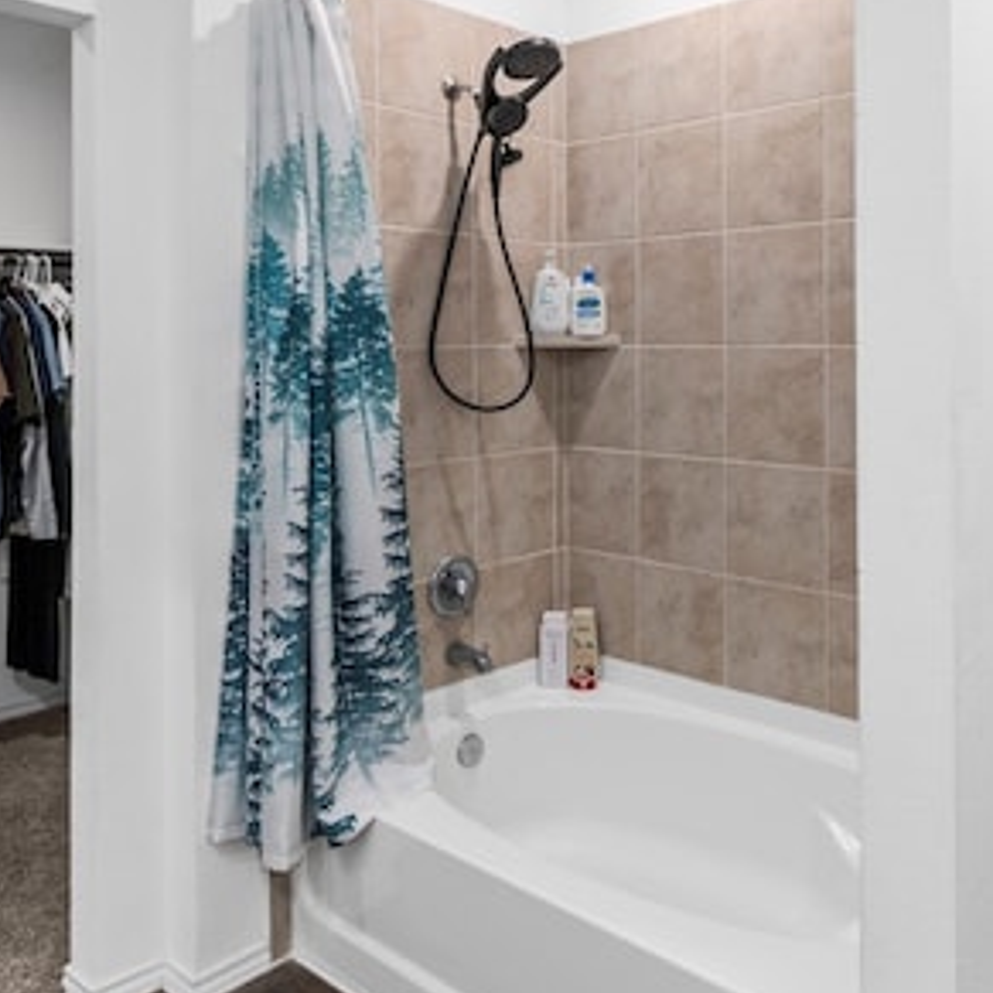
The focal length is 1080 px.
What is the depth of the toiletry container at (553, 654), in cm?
282.6
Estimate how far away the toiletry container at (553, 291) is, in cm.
271.5
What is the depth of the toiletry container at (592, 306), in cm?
269.1
